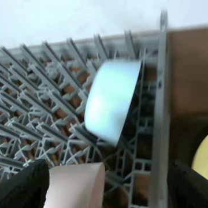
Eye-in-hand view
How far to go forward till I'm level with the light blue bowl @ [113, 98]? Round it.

12 centimetres

